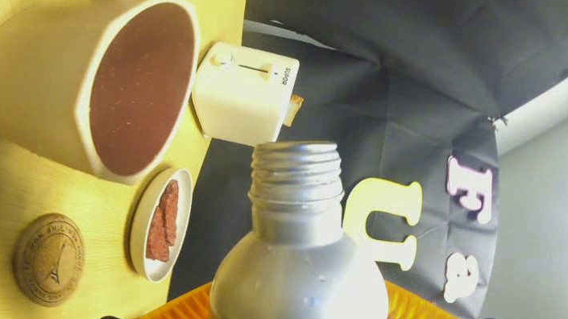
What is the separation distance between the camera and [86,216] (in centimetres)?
18.0

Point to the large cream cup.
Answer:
[93, 84]

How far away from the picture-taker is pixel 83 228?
175 mm

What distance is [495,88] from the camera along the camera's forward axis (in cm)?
92.4

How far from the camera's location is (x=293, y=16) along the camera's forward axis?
82.6 cm

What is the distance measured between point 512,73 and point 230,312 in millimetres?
1382

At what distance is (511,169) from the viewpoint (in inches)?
66.31

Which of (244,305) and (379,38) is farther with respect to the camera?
(379,38)

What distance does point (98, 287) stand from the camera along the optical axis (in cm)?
19.1

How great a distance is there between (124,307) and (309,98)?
0.816 m

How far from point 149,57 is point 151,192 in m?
0.221

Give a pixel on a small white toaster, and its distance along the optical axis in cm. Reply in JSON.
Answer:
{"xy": [246, 91], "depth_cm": 36.5}

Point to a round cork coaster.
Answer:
(49, 259)

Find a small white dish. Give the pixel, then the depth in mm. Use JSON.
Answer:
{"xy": [162, 224], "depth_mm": 322}

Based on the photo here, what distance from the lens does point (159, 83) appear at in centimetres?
10.9

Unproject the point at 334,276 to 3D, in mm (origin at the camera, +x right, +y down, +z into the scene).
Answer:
(15, 40, 71)

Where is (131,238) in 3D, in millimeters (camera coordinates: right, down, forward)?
(-174, 98, 251)

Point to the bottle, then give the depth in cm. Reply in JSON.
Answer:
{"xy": [298, 291], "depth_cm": 6.7}

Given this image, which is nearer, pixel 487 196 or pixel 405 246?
pixel 405 246

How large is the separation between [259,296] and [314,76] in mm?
915

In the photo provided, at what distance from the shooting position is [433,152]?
3.055 feet

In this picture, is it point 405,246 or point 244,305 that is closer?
point 244,305
